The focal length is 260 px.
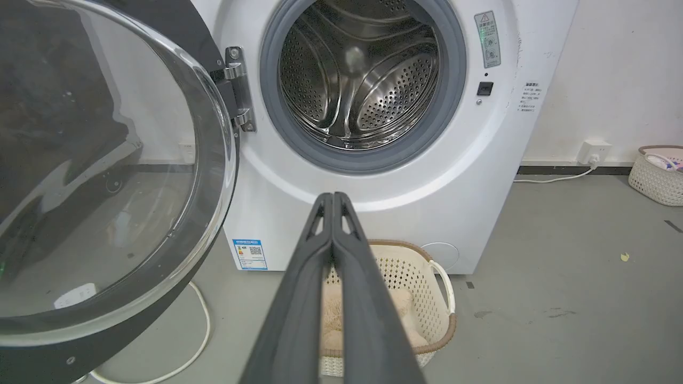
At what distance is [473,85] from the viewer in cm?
42.7

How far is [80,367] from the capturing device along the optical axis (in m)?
0.275

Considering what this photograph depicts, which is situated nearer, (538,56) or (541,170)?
(538,56)

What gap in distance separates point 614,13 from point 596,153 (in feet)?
1.670

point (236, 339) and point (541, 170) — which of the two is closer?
point (236, 339)

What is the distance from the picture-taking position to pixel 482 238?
586 mm

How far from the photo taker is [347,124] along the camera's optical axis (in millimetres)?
845

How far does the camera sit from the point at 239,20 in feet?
1.283

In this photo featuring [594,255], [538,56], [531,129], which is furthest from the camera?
[594,255]

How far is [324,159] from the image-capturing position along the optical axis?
518 millimetres

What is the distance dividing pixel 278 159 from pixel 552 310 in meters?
0.730

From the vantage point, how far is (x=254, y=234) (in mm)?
605

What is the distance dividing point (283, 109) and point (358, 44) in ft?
1.301

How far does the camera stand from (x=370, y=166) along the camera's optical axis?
20.40 inches

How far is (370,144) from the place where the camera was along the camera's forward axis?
0.539 meters

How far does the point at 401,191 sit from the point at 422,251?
0.141 m

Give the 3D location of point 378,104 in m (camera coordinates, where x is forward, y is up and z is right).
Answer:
(0.786, 0.245, 0.117)

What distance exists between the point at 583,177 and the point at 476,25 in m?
1.107

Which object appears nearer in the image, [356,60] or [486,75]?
[486,75]

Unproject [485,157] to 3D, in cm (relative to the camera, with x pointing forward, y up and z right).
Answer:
(47.4, 5.1, 26.8)

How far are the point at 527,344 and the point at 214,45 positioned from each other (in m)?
0.813

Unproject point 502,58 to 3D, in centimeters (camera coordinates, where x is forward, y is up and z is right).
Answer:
(40.2, 20.0, 25.8)

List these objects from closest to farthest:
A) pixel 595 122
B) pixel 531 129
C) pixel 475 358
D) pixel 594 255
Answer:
1. pixel 531 129
2. pixel 475 358
3. pixel 594 255
4. pixel 595 122
